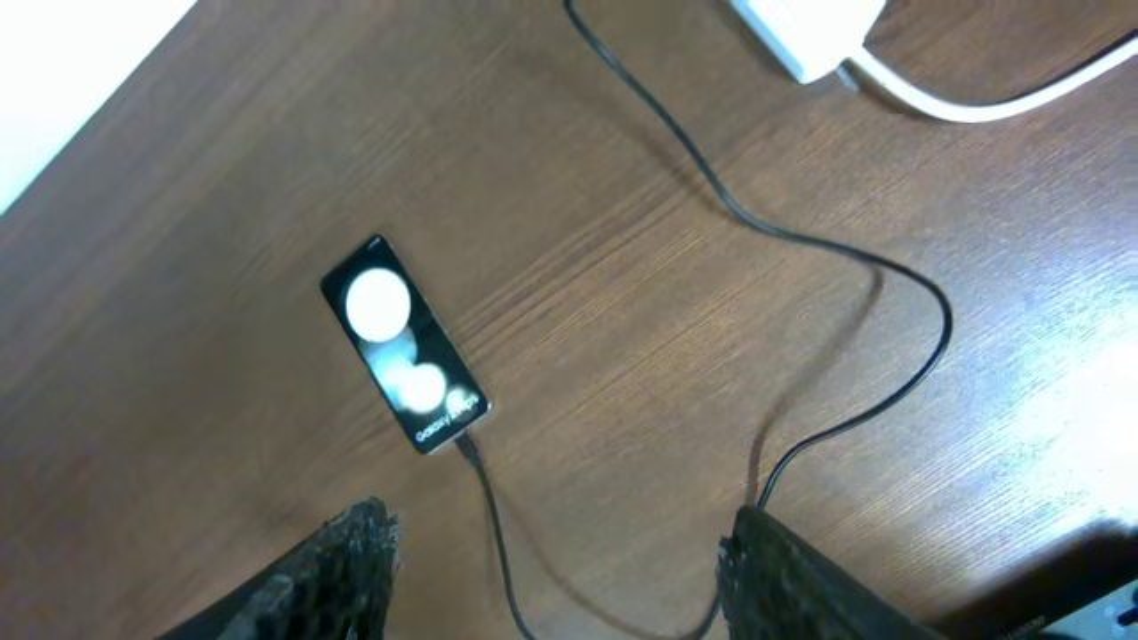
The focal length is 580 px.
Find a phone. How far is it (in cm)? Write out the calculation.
Position in the image: (436, 399)
Endpoints: (348, 259), (457, 434)
Apparent size = √((457 − 348)² + (434 − 259)²) = 206 px
True size ≈ 16.4 cm
Depth = focal length × true size ÷ apparent size = 580 × 16.4 ÷ 206 = 46.2 cm
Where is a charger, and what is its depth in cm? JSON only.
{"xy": [811, 29], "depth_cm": 35.4}
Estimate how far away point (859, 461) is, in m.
0.36
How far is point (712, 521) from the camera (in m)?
0.39
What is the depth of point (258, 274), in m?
0.49
